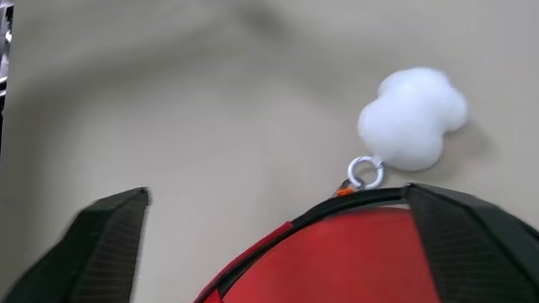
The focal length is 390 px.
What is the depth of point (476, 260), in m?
0.072
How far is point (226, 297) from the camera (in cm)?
18.8
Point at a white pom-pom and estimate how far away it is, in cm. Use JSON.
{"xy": [419, 107], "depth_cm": 22.8}
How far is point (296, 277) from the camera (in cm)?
19.2
